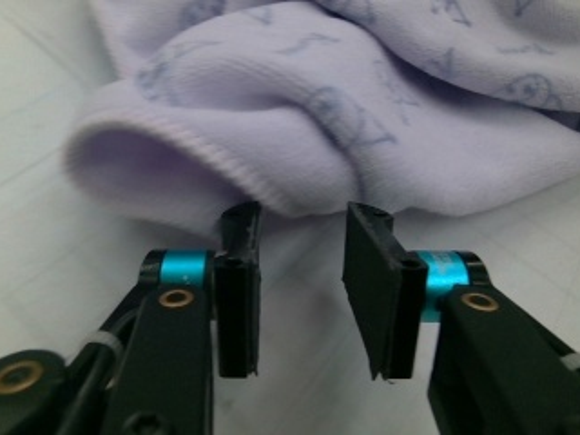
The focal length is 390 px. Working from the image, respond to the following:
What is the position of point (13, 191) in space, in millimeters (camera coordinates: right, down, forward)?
(-84, -8, 113)

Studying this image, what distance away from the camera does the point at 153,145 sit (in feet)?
0.289

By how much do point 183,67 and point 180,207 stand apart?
3.2 cm

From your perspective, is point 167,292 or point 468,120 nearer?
point 167,292

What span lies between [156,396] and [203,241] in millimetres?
55

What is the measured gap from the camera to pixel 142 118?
0.079m

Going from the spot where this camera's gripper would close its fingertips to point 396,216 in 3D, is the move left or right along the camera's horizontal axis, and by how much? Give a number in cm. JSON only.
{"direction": "right", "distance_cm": 3.2}

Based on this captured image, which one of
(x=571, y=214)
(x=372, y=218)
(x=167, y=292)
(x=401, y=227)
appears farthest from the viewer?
(x=571, y=214)

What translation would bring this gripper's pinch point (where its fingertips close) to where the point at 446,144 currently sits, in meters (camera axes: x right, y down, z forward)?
(0.045, -0.030, 0.008)

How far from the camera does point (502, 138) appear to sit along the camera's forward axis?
0.135 meters

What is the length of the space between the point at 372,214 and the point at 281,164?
0.94 inches

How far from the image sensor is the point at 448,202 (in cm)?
10.8

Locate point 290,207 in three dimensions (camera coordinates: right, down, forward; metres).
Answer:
(0.000, -0.002, 0.095)

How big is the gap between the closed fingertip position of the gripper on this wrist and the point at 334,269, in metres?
0.015

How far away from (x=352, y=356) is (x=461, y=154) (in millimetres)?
67

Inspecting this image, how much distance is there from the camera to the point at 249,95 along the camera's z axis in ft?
0.303

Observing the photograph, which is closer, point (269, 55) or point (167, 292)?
point (167, 292)

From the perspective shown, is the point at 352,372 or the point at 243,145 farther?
the point at 352,372

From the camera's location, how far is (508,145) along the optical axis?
133 mm

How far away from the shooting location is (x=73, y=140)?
0.265 ft

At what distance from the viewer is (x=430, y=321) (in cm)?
7.9

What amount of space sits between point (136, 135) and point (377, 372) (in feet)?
0.235

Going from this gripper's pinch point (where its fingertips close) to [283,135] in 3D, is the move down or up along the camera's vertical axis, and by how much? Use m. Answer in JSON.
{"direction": "up", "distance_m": 0.026}

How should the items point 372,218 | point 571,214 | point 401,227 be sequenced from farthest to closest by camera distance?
point 571,214 → point 401,227 → point 372,218

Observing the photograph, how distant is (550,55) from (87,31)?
7.21 inches

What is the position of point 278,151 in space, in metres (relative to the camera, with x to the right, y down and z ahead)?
(-0.003, -0.015, 0.088)

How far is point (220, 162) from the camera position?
8.3 cm
